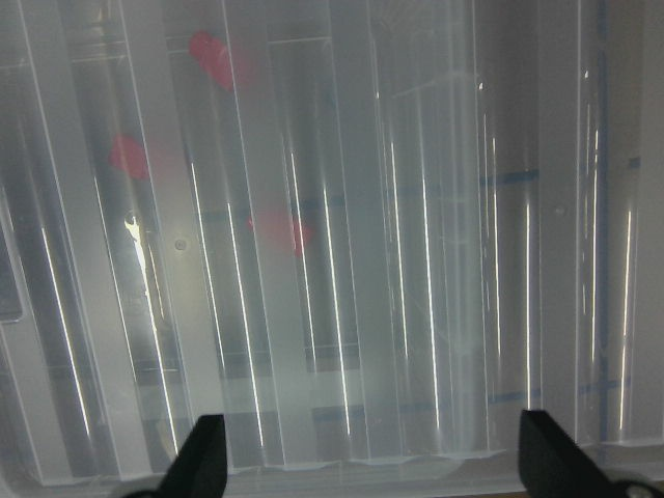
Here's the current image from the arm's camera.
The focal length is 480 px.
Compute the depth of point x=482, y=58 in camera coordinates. It's 45.4 cm away.
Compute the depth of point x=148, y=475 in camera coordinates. It's 35.9 cm away.
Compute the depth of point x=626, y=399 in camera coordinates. It's 52.7 cm away.
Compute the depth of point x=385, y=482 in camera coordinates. It's 34.5 cm away.
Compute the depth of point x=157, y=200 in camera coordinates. It's 31.9 cm away.
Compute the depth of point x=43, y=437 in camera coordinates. It's 35.2 cm away.
